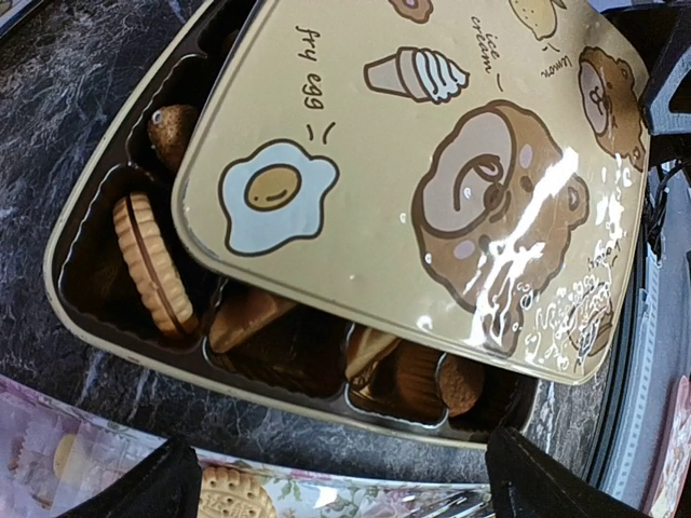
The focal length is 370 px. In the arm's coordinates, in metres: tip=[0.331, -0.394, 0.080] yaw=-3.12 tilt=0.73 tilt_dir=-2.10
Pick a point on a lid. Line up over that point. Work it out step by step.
Lid: pixel (416, 167)
Where the gripper would land: (282, 413)
Error right in the picture ~ 0.022 m
Error up in the picture ~ 0.084 m
Picture right, in the arm's axes = (cos(yaw), sin(yaw)) = (cos(-3.12), sin(-3.12)) = (-1.000, -0.022)
Picture up, in the arm's axes = (-sin(yaw), cos(yaw)) = (0.022, -1.000)
Move = error right * picture right + error up * picture up = 0.022 * (-1.000, -0.022) + 0.084 * (0.022, -1.000) = (-0.020, -0.084) m
Goal = tip + move = (0.331, -0.394) + (-0.020, -0.084) = (0.311, -0.478) m
Distance to move = sqrt((-0.020)**2 + (-0.084)**2) = 0.086 m
Lined up to begin with (within 0.02 m)? 0.086 >= 0.02, so no
